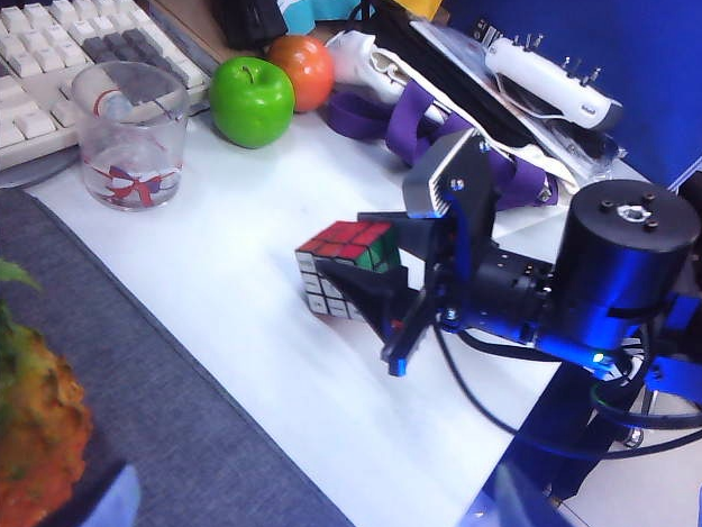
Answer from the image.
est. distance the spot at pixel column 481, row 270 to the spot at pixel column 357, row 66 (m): 0.315
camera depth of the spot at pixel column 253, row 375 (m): 0.367
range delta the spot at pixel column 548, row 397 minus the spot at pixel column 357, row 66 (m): 0.464
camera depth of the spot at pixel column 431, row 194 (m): 0.275
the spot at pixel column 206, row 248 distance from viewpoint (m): 0.422
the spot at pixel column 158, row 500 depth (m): 0.283
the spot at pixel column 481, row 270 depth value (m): 0.319
